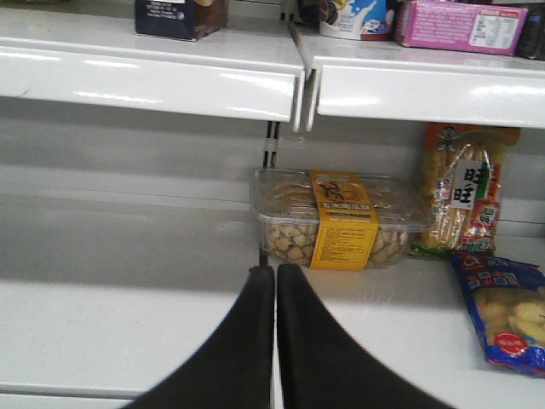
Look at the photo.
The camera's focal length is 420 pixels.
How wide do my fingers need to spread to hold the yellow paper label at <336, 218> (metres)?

0.075 metres

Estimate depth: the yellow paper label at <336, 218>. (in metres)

0.526 metres

